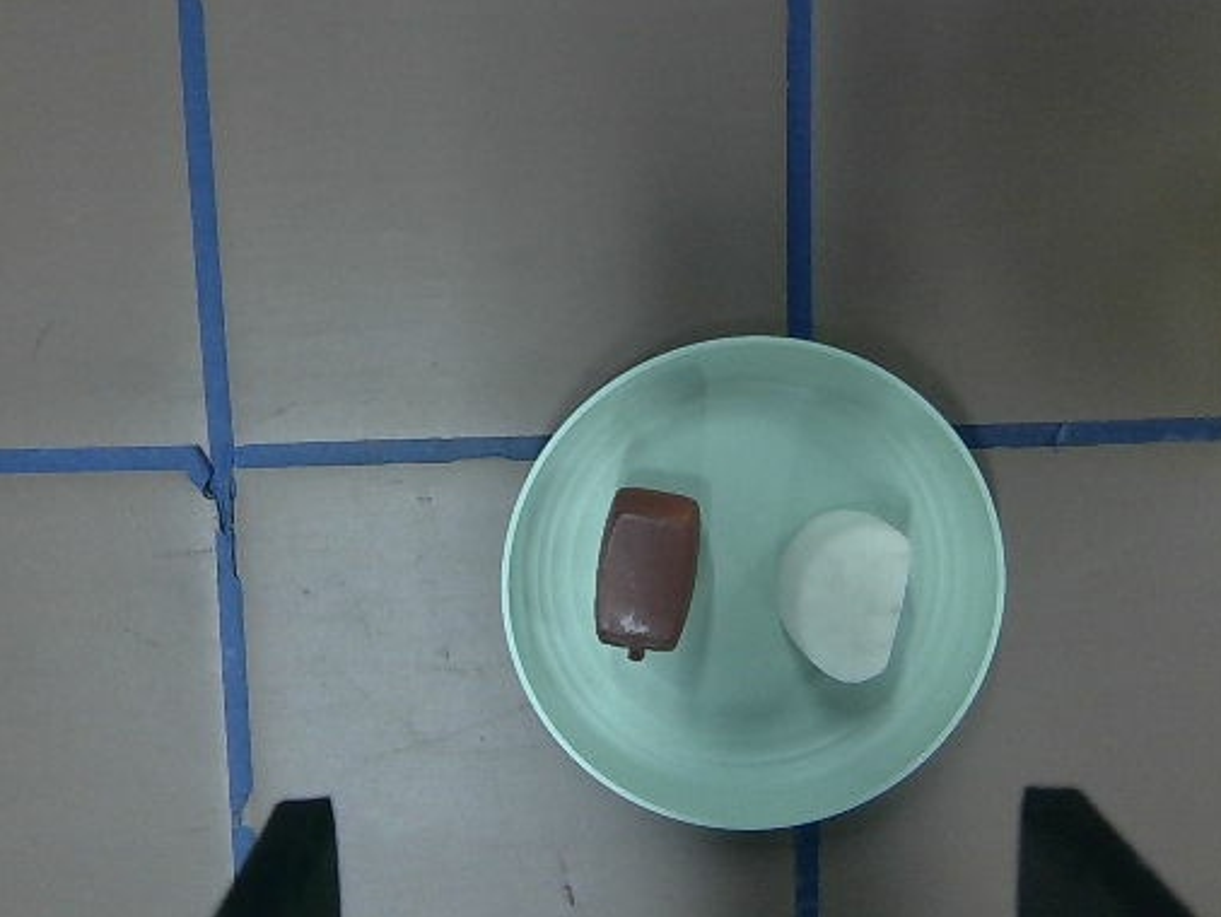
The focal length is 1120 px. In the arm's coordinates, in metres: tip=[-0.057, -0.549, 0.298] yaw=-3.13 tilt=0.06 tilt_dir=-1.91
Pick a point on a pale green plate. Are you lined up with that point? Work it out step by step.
Pale green plate: at (725, 732)
Going straight down, the gripper lands at: (609, 536)
Error right in the picture ≈ 0.048 m
Error up in the picture ≈ -0.090 m
Picture right, in the arm's axes = (cos(yaw), sin(yaw)) = (cos(-3.13), sin(-3.13)) = (-1.000, -0.012)
Picture up, in the arm's axes = (-sin(yaw), cos(yaw)) = (0.012, -1.000)
Move = error right × picture right + error up × picture up = 0.048 × (-1.000, -0.012) + (-0.090) × (0.012, -1.000) = (-0.049, 0.089) m
New position = tip + move = (-0.057, -0.549) + (-0.049, 0.089) = (-0.106, -0.460) m
Distance to move = √((-0.049)² + 0.089²) = 0.102 m
Lined up (within 0.02 m)? 0.102 ≥ 0.02, so no
